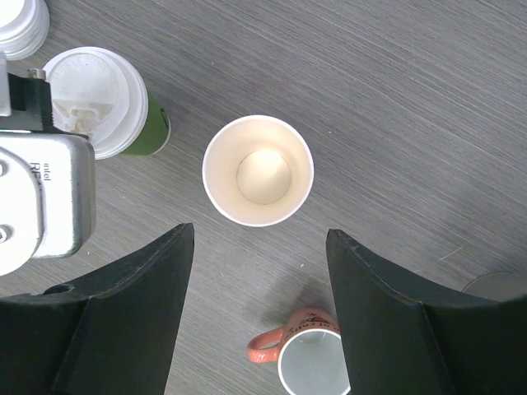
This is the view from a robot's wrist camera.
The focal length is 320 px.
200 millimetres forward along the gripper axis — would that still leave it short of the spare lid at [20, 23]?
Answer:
Yes
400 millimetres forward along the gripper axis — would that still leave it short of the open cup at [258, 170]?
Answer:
No
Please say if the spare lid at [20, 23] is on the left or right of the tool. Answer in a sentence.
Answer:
The side of the gripper that the spare lid at [20, 23] is on is the left.
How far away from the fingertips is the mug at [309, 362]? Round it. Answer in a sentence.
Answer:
The gap between the jaw tips and the mug at [309, 362] is about 24 centimetres.
